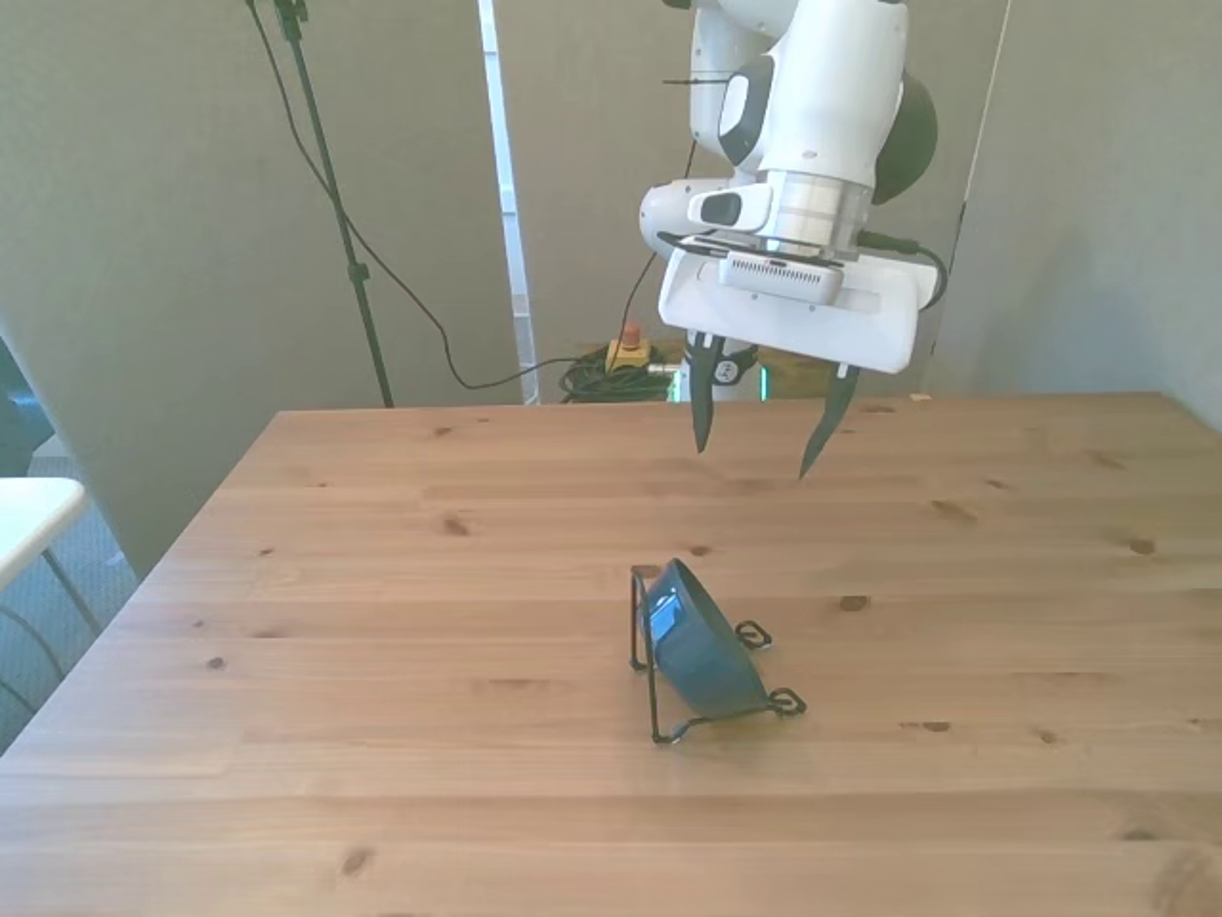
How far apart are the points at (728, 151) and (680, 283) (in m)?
0.117
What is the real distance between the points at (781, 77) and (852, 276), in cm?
14.7
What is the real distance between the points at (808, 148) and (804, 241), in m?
0.062
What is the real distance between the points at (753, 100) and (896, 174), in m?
0.142
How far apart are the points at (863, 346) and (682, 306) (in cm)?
14.3
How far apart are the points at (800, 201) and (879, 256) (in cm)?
7.5
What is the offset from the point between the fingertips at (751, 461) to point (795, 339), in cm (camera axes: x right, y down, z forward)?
2.3, -9.3, -5.3
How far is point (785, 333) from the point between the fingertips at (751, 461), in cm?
11.2
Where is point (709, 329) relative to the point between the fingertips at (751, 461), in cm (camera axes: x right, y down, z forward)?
-3.8, -10.5, -2.7
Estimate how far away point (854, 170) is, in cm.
51.8
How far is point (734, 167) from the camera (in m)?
0.623
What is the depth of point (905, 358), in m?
0.541
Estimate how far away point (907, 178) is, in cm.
61.6
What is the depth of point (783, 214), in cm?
53.0
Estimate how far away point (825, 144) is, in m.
0.513
